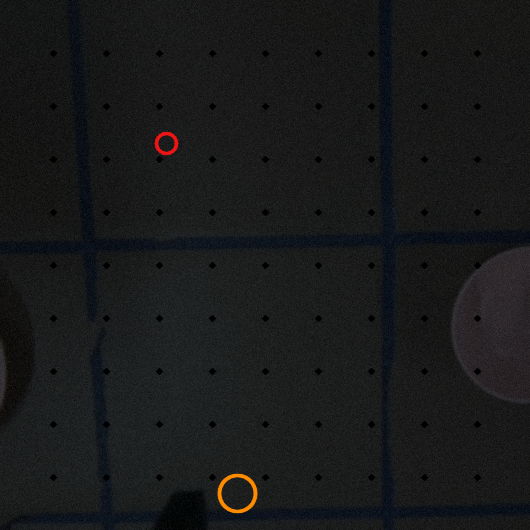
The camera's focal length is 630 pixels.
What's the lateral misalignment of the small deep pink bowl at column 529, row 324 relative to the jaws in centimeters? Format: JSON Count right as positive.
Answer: {"right_cm": 13.7}
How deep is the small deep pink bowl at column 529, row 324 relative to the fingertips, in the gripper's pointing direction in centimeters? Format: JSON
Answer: {"estimate_cm": 36.2}
